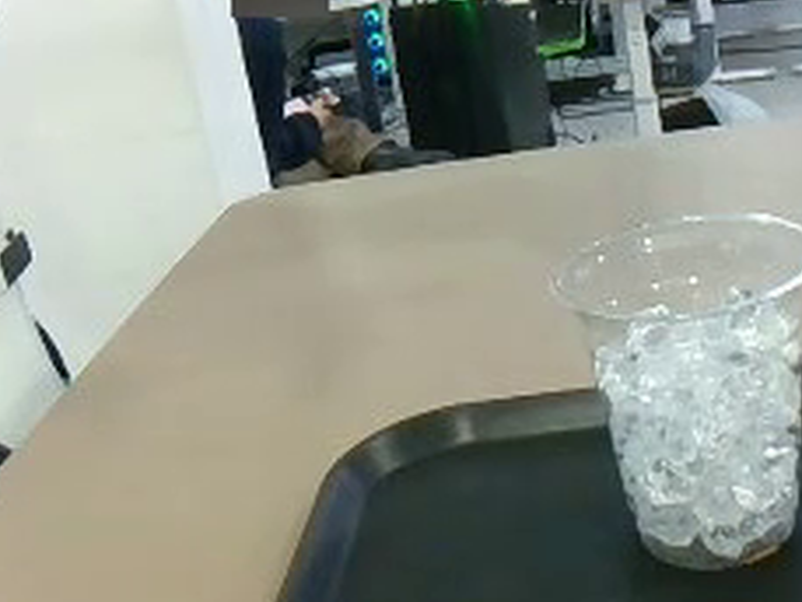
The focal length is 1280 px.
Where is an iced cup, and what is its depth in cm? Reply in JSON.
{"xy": [695, 390], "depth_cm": 38.5}
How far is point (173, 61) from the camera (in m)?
1.838
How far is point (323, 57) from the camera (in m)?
3.684
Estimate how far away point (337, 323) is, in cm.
70.5
